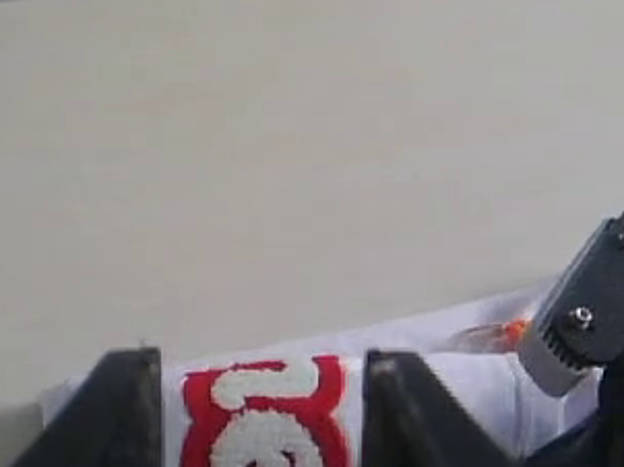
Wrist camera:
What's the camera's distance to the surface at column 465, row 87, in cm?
Around 64.6 cm.
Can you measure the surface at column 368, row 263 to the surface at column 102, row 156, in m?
~0.154 m
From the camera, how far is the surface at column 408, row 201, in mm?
Maybe 579 mm.
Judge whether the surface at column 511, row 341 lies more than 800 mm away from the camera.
no
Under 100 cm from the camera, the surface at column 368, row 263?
yes
